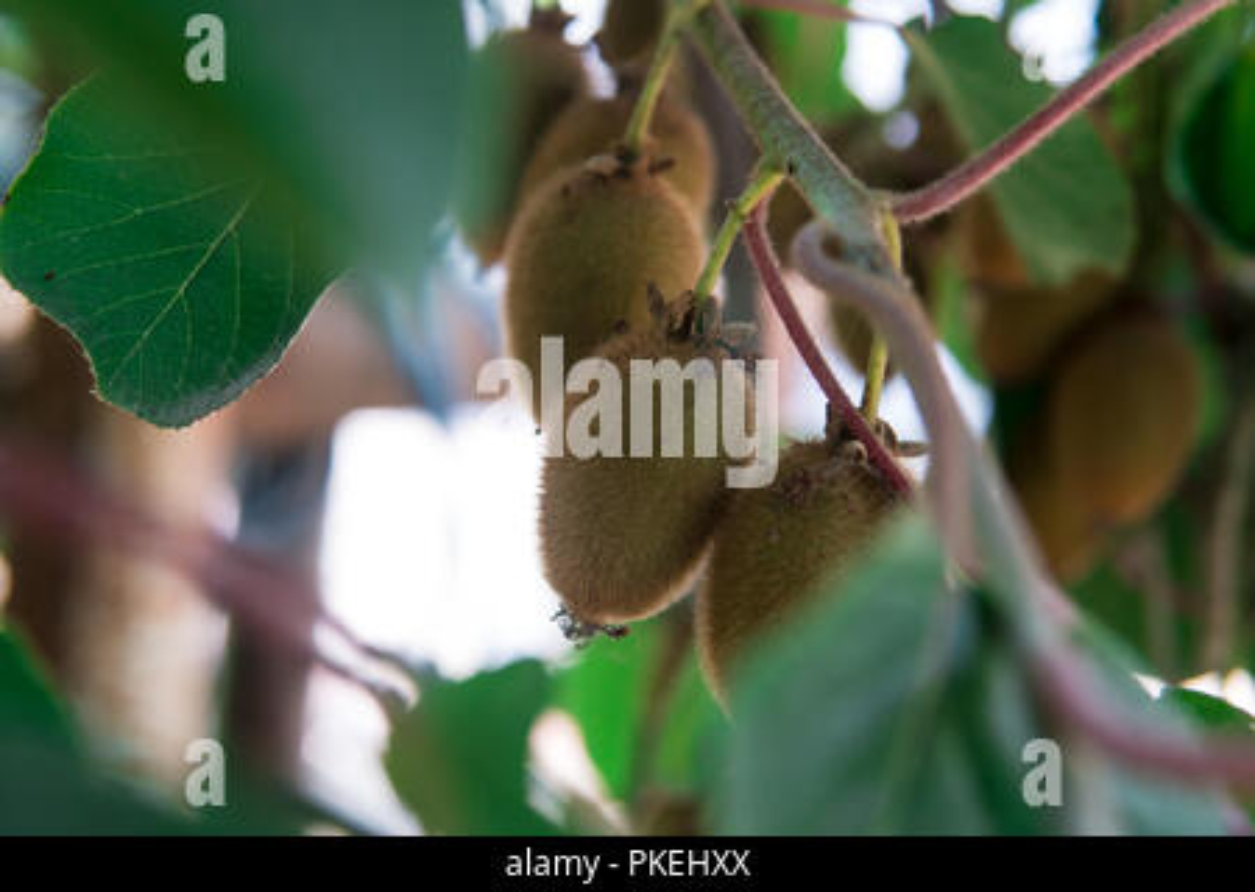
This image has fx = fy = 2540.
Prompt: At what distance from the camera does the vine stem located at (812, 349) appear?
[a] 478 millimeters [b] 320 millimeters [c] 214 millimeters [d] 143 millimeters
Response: a

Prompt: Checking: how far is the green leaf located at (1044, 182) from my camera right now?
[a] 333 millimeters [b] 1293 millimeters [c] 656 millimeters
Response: c

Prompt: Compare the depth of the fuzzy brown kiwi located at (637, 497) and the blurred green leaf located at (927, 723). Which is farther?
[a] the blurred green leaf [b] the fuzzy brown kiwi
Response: b

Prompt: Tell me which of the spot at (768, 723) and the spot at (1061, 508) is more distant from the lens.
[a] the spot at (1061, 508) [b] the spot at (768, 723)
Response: a

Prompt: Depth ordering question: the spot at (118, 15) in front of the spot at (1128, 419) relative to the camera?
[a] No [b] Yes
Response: b

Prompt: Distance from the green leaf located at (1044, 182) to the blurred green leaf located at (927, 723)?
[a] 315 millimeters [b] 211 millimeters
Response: a

